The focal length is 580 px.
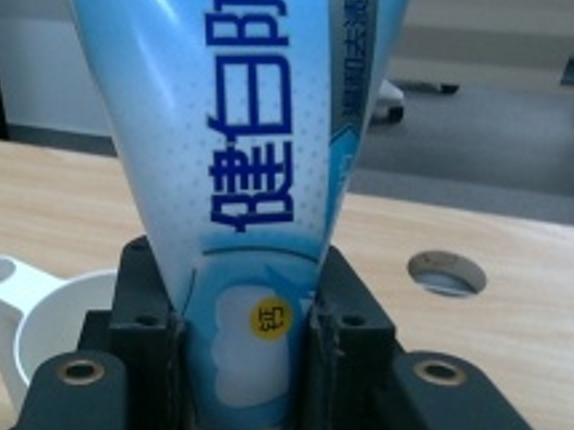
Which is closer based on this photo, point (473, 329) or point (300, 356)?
point (300, 356)

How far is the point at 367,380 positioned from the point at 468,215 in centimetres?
41.9

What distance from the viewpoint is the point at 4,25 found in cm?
148.6

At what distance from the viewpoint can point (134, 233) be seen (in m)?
0.429

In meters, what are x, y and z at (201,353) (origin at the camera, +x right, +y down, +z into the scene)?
(-0.012, 0.019, 0.079)

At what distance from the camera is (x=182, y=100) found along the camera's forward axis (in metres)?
0.072

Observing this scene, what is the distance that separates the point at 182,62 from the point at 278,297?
33 millimetres

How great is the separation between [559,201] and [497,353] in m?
1.340

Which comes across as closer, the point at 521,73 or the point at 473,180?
the point at 521,73

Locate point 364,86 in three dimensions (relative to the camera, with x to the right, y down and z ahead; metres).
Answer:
(0.009, -0.016, 0.079)

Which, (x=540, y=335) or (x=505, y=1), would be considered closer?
(x=540, y=335)

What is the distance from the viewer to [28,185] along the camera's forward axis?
0.480 metres

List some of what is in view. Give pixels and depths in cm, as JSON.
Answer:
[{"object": "tube", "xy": [236, 150], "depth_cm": 7.4}]

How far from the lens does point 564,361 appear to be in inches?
13.92

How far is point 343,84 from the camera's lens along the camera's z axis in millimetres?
77

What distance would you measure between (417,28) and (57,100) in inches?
37.58

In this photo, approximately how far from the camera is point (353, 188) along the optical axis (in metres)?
1.572

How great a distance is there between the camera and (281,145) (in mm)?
75
